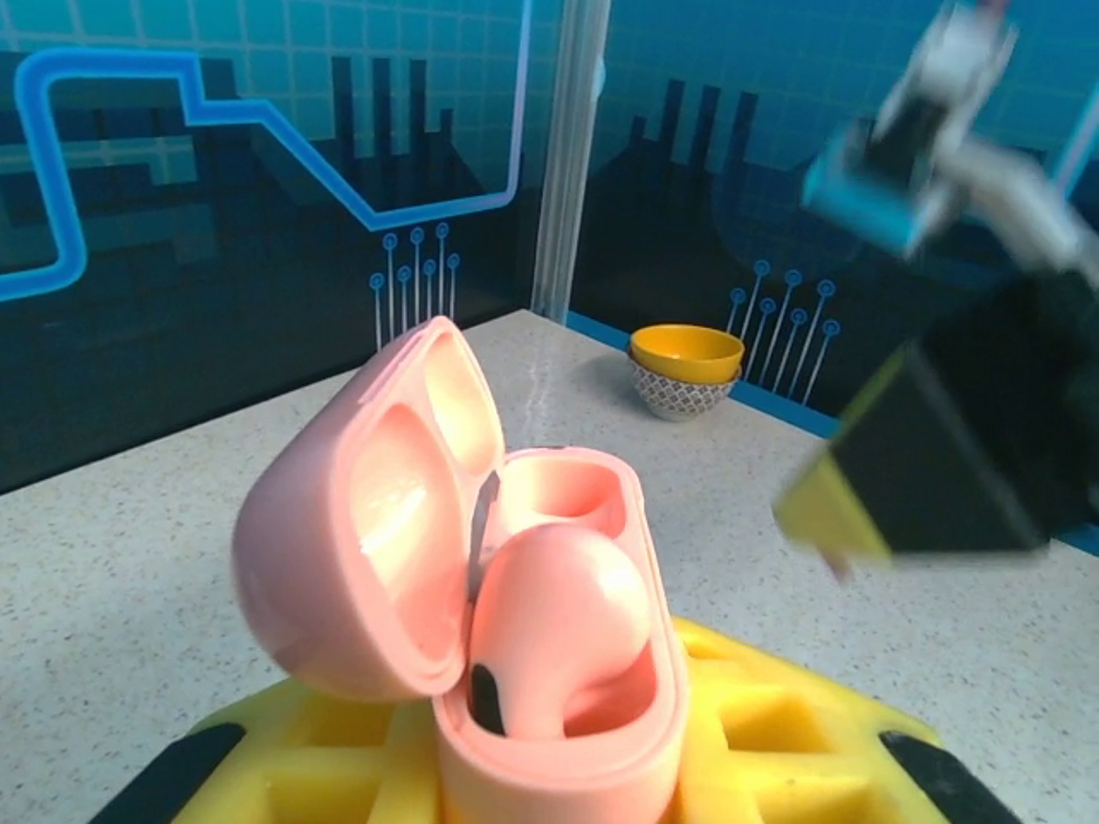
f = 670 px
From the viewpoint of this photo, the earbud is 5.2 cm away.
The real width of the earbud is roughly 1.5 cm.
The z-distance from the camera to the salmon-pink charging case is 4.6 cm.
